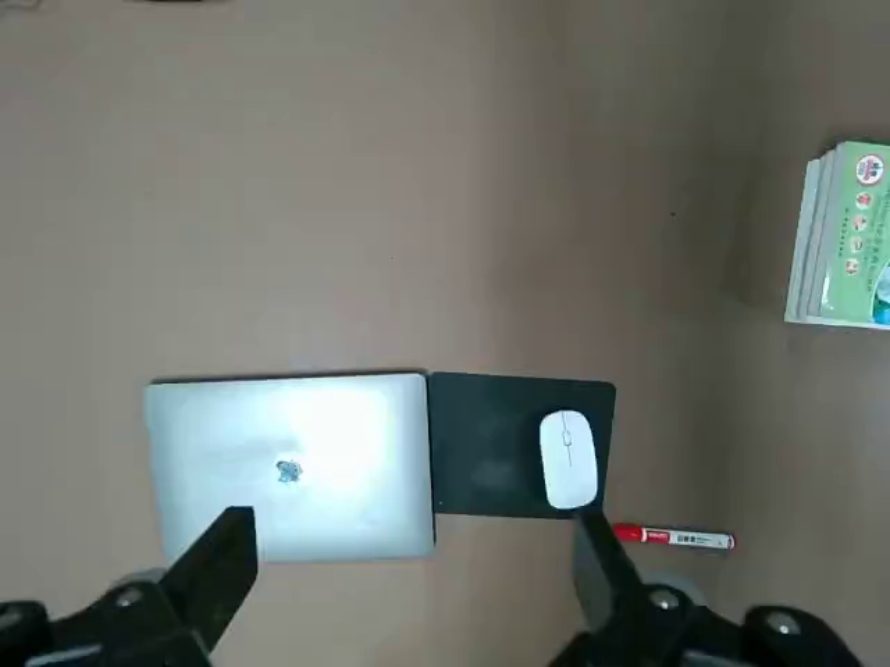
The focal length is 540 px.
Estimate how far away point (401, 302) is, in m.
0.577
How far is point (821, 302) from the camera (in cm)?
54.3
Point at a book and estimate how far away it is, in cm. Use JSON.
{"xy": [839, 284], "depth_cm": 54.1}
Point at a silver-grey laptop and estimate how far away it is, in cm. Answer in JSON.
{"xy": [326, 455], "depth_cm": 58.9}
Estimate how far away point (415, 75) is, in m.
0.544
